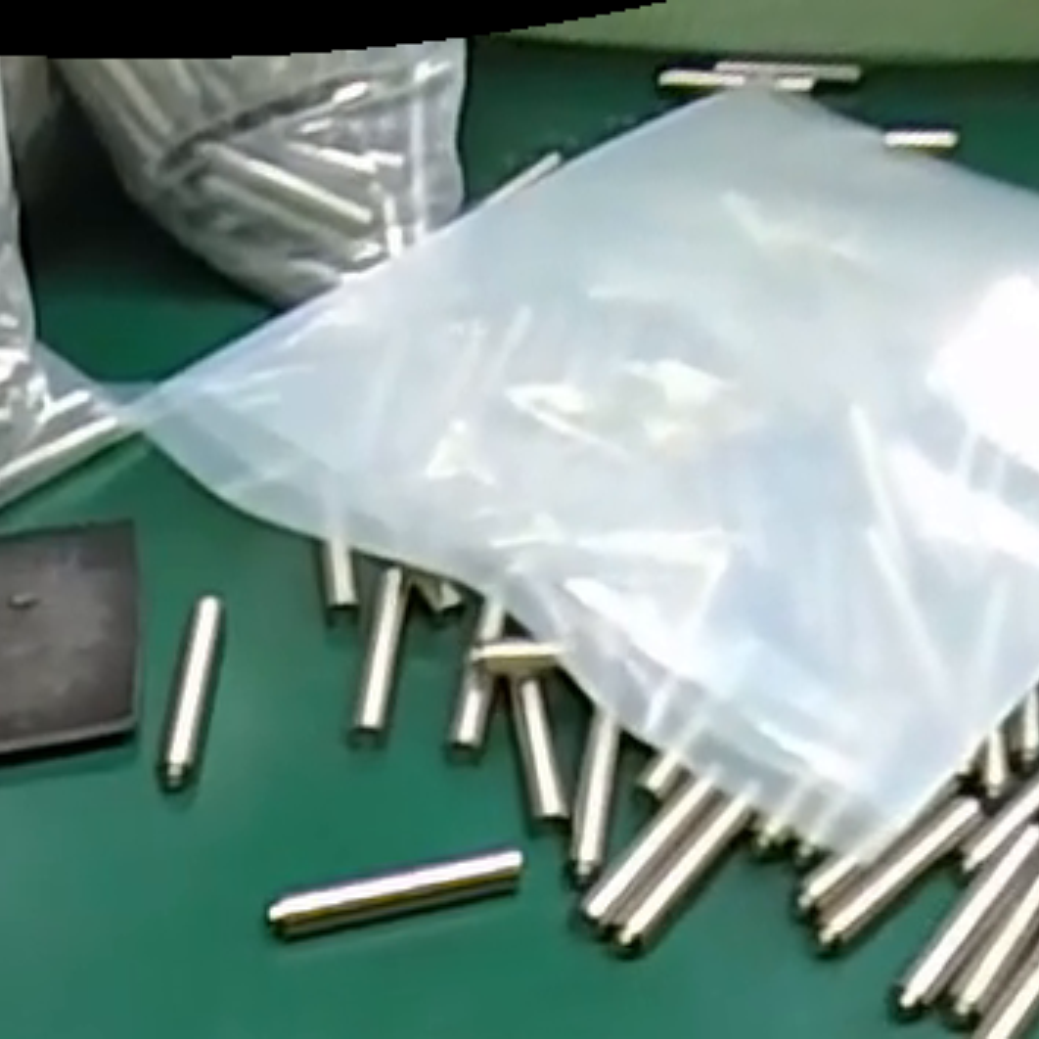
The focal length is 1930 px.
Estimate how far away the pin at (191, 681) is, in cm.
40.2
